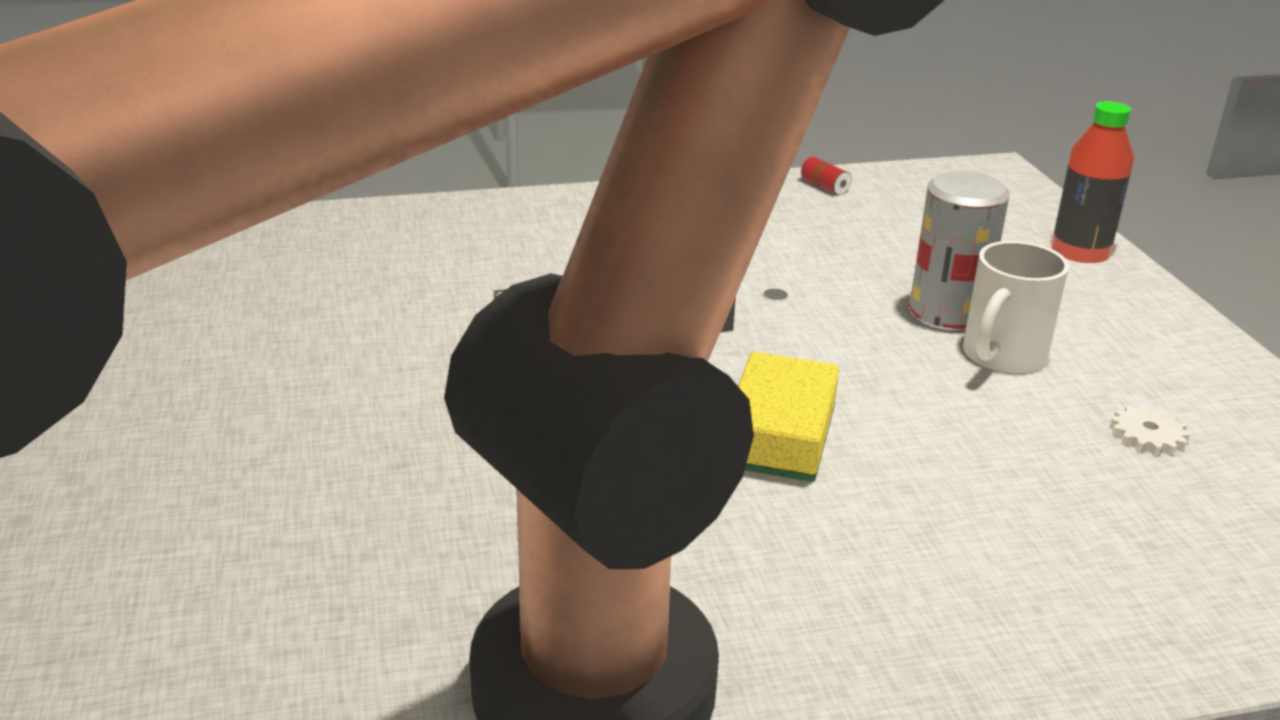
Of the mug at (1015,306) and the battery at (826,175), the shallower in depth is the mug.
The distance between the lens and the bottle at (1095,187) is 1147 millimeters.
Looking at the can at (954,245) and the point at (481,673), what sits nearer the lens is the point at (481,673).
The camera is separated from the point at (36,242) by 345 millimeters.
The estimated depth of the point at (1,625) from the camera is 740 millimeters.
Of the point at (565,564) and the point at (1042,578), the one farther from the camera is the point at (1042,578).
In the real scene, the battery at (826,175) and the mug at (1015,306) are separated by 366 millimeters, point to point.
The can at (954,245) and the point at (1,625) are 735 millimeters apart.
